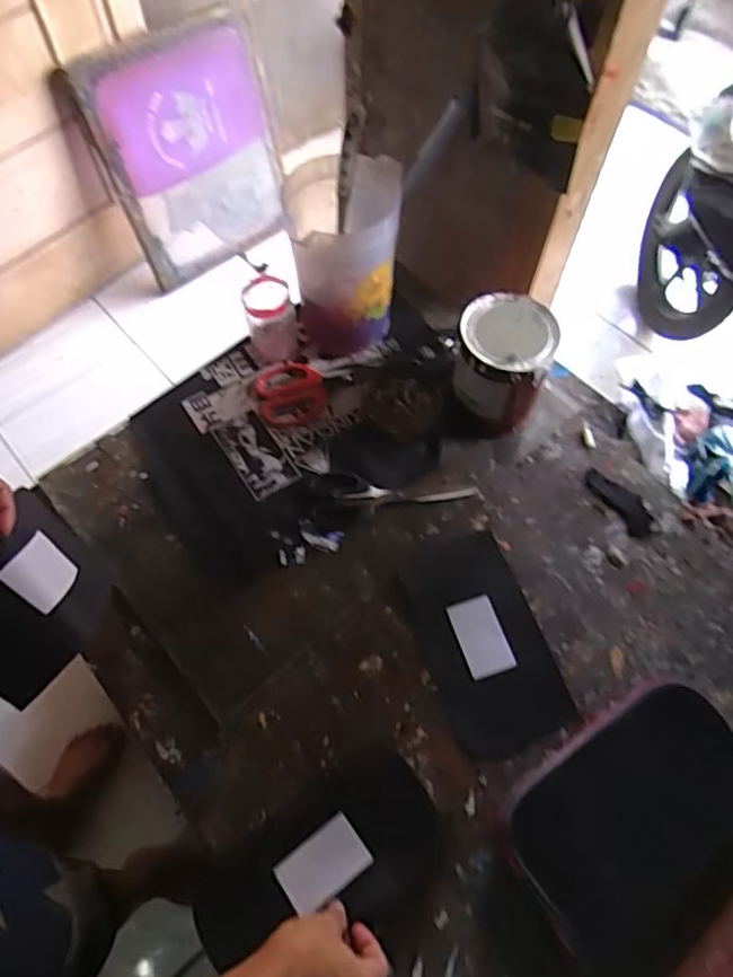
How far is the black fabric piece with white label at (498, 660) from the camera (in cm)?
69.9
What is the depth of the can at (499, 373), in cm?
76.7
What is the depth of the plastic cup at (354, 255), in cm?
79.5
